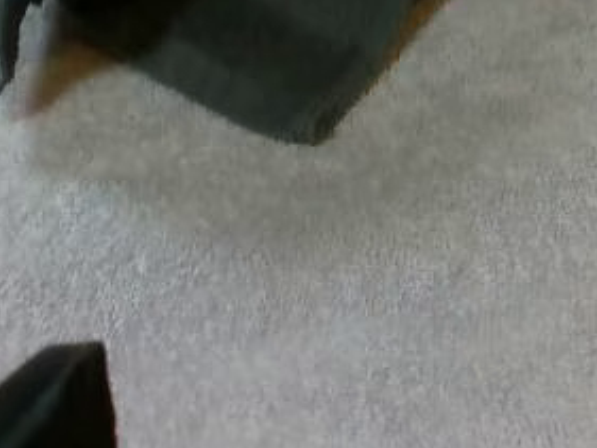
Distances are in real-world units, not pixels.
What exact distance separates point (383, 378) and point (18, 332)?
12.0 centimetres

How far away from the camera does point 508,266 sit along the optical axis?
0.37m

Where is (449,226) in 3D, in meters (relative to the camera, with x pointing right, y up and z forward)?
(0.045, -0.001, 0.386)

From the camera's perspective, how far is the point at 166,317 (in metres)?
0.39

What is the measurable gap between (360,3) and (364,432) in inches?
6.87

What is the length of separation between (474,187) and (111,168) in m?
0.13

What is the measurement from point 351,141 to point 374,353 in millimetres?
86

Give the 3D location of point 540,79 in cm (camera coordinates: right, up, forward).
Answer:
(7.9, 4.7, 41.5)

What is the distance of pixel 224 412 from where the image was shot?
0.36 m

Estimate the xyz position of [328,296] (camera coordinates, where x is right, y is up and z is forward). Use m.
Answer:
(0.009, -0.021, 0.382)

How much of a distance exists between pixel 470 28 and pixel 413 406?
0.15 meters

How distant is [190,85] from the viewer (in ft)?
1.47

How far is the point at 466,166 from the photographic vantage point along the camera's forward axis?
40.0cm

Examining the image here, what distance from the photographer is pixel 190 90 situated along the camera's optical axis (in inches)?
17.61

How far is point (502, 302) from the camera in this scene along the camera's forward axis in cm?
36.2

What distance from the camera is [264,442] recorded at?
13.95 inches

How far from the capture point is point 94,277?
41.4 centimetres

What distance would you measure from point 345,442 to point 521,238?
0.08m
